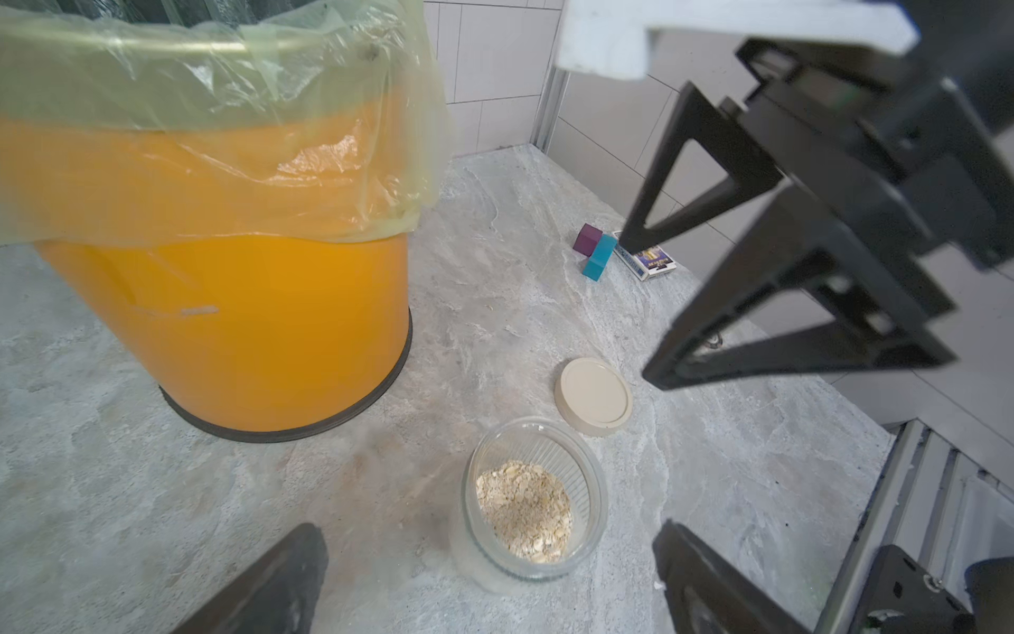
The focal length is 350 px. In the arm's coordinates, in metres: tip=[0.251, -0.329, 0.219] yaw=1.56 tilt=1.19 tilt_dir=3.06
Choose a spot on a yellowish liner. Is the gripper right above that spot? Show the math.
Yellowish liner: pixel (193, 72)
Going straight down, the gripper lands at: (439, 612)
Offset right in the picture ≈ -0.108 m
Offset up in the picture ≈ 0.112 m
Picture right, in the arm's axes = (cos(yaw), sin(yaw)) = (cos(1.56), sin(1.56)) = (0.011, 1.000)
Picture up, in the arm's axes = (-sin(yaw), cos(yaw)) = (-1.000, 0.011)
Move = offset right × picture right + offset up × picture up = -0.108 × (0.011, 1.000) + 0.112 × (-1.000, 0.011) = (-0.113, -0.107) m
Goal = tip + move = (0.251, -0.329) + (-0.113, -0.107) = (0.138, -0.436) m
Distance to move = √((-0.113)² + (-0.107)²) = 0.156 m
Lined up (within 0.02 m)? 0.156 ≥ 0.02, so no
